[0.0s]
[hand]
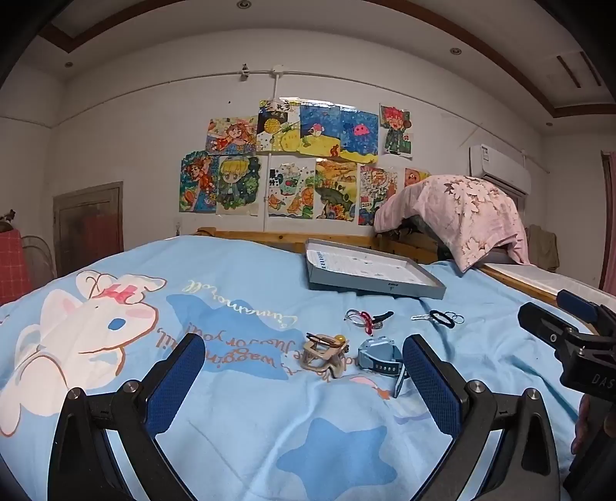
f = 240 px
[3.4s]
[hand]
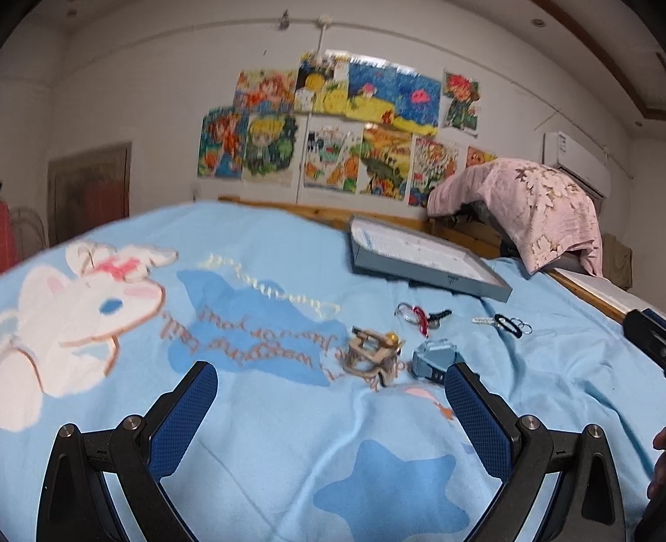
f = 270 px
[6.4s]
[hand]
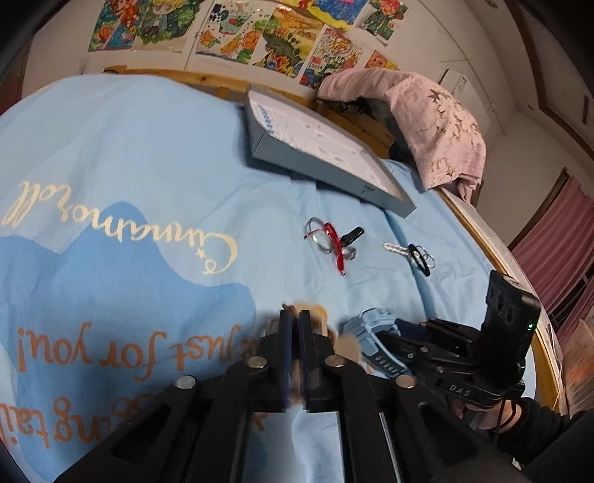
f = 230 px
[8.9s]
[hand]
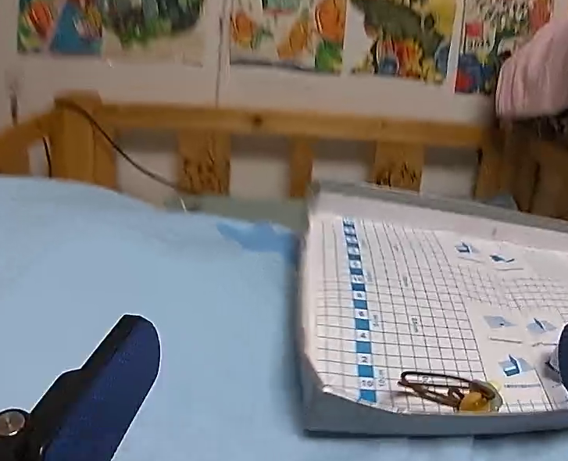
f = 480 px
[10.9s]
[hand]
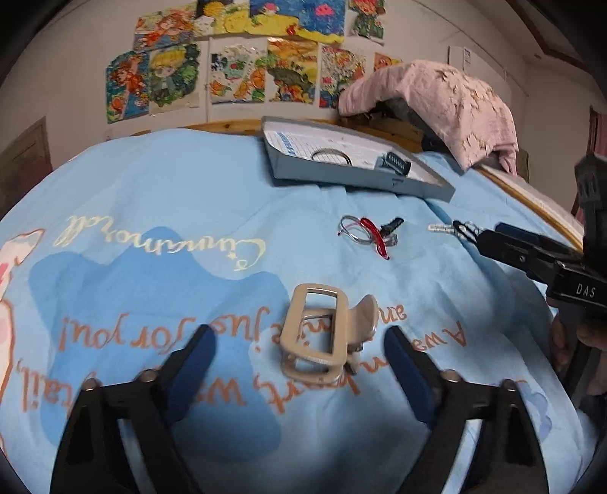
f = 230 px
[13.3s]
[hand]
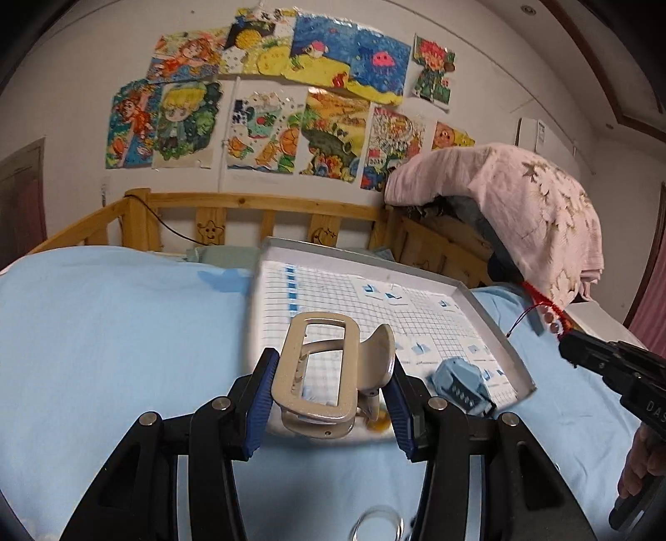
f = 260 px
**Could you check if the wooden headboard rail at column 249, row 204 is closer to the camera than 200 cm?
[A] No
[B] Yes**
[B] Yes

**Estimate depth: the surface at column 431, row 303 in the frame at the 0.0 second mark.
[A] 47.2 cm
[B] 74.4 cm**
[A] 47.2 cm

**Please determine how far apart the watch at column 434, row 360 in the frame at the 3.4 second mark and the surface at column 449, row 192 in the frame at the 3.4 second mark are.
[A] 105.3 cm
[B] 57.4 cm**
[A] 105.3 cm

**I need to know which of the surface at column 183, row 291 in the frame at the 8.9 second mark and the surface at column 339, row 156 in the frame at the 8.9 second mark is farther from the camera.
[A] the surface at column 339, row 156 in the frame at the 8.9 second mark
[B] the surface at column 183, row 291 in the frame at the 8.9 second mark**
[A] the surface at column 339, row 156 in the frame at the 8.9 second mark

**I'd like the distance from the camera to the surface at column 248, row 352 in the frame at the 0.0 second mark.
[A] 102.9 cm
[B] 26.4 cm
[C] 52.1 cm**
[B] 26.4 cm

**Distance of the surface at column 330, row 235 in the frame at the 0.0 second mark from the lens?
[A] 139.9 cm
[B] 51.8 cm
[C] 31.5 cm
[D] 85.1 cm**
[A] 139.9 cm

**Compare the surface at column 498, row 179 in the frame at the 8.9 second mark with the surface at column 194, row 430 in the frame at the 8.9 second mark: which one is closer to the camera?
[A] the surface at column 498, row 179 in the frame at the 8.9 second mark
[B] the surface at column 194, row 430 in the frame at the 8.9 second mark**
[B] the surface at column 194, row 430 in the frame at the 8.9 second mark

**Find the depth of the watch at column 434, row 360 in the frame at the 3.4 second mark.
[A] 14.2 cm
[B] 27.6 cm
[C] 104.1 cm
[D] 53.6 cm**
[B] 27.6 cm

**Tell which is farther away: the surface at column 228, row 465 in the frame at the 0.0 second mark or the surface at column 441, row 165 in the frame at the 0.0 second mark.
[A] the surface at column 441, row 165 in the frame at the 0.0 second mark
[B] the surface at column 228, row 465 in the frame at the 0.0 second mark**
[A] the surface at column 441, row 165 in the frame at the 0.0 second mark

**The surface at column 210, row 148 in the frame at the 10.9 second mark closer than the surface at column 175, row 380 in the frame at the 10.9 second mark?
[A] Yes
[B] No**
[B] No

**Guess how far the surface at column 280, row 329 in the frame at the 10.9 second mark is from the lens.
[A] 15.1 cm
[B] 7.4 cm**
[A] 15.1 cm

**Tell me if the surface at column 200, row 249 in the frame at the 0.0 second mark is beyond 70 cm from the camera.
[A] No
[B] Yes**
[A] No

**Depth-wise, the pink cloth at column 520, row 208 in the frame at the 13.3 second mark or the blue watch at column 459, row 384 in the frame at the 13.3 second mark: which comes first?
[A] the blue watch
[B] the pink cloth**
[A] the blue watch

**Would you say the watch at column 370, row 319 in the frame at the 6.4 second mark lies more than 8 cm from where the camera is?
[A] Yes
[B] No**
[A] Yes

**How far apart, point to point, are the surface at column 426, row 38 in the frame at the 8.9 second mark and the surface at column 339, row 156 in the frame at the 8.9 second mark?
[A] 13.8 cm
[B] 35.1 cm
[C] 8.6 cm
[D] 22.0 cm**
[B] 35.1 cm

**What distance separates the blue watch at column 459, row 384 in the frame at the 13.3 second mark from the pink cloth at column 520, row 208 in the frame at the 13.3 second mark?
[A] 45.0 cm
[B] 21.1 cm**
[A] 45.0 cm

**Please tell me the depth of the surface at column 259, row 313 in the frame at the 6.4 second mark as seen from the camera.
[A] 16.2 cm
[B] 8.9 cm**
[A] 16.2 cm

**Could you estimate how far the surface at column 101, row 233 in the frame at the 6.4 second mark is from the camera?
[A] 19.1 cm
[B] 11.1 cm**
[B] 11.1 cm

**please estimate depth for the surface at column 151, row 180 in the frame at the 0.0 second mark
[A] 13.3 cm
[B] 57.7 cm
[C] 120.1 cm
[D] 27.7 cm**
[C] 120.1 cm

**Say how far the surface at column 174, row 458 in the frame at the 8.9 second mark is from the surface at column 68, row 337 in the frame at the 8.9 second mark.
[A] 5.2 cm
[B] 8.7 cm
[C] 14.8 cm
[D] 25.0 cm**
[B] 8.7 cm

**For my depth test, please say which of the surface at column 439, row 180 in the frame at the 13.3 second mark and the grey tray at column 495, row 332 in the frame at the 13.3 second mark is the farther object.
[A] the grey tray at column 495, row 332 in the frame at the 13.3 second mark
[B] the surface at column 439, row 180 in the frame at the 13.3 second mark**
[B] the surface at column 439, row 180 in the frame at the 13.3 second mark

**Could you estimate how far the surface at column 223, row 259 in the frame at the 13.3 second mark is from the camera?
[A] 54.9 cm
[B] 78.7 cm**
[B] 78.7 cm

